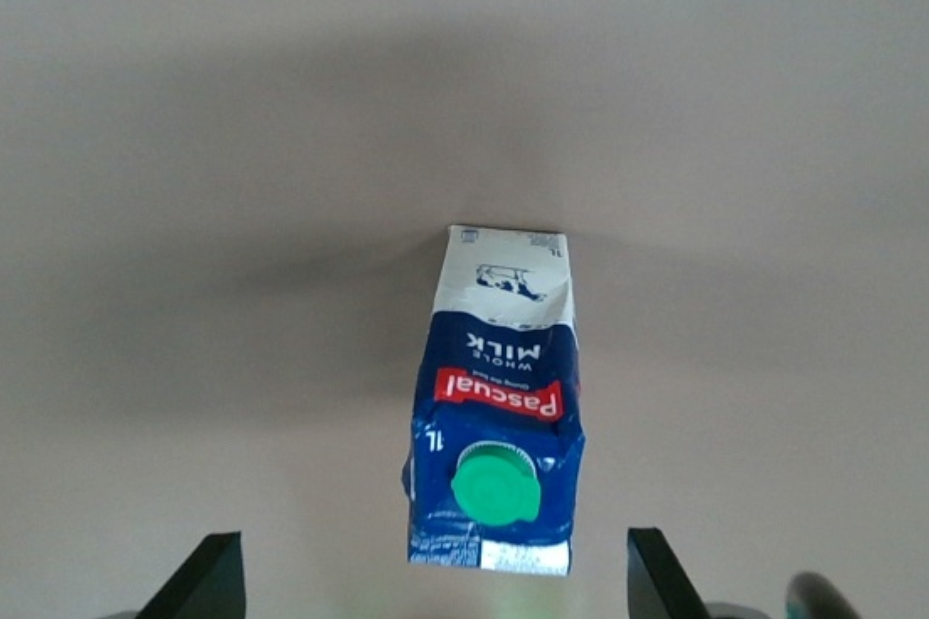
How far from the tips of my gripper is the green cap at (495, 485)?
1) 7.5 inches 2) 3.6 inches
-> 2
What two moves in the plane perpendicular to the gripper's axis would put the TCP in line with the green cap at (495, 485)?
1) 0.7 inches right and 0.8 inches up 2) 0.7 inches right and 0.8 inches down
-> 2
